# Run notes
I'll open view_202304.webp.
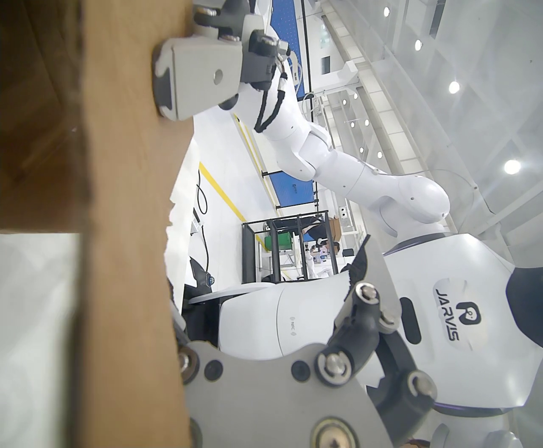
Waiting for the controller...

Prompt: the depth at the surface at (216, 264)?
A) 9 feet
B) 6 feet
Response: B

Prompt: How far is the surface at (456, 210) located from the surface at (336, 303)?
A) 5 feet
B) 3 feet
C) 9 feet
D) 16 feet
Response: D

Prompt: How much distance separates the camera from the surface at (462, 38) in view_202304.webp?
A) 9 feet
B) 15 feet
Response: A

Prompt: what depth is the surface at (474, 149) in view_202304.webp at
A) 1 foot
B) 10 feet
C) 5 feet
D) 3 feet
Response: B

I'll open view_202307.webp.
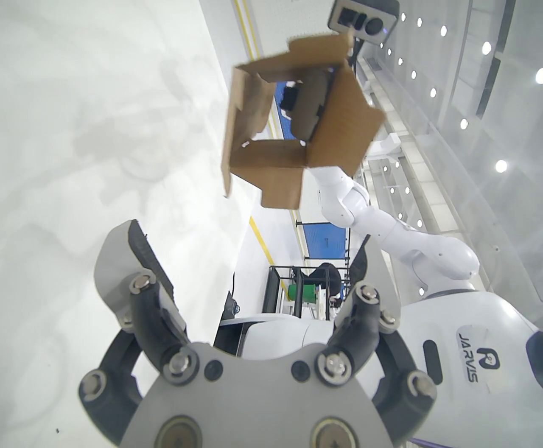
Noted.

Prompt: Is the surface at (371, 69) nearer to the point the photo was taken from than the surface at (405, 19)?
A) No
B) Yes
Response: A

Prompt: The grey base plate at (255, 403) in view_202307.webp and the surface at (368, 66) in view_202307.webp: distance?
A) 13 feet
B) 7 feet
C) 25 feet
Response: C

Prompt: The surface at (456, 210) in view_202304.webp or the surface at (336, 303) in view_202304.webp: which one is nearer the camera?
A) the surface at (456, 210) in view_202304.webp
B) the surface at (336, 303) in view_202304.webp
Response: B

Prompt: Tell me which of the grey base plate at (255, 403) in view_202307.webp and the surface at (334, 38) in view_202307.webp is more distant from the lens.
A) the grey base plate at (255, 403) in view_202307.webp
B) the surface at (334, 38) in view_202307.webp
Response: B

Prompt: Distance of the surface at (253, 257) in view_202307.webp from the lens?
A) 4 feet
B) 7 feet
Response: B

